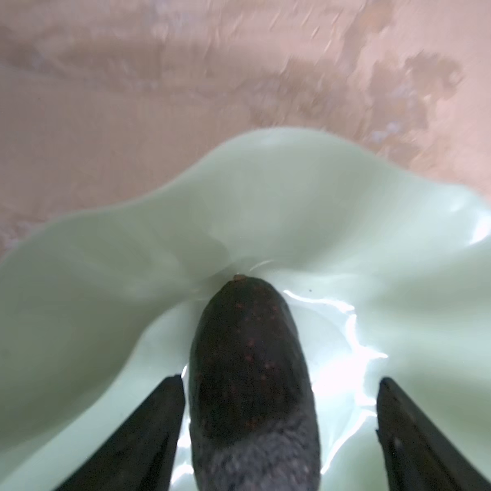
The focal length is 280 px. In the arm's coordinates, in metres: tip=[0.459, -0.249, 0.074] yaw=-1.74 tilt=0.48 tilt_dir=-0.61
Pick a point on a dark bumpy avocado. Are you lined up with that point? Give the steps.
Dark bumpy avocado: pixel (253, 426)
Where the gripper would land: (277, 396)
Error right in the image ~ -0.009 m
Error up in the image ~ -0.006 m
Image right, in the arm's axes = (cos(yaw), sin(yaw)) = (cos(-1.74), sin(-1.74)) = (-0.168, -0.986)
Image up, in the arm's axes = (-sin(yaw), cos(yaw)) = (0.986, -0.168)
Move = error right * image right + error up * image up = -0.009 * (-0.168, -0.986) + (-0.006) * (0.986, -0.168) = (-0.004, 0.010) m
Target = tip + move = (0.459, -0.249) + (-0.004, 0.010) = (0.455, -0.239) m
Length of the move = sqrt((-0.004)**2 + 0.010**2) = 0.011 m
Lined up (within 0.02 m)? 0.011 < 0.02, so yes
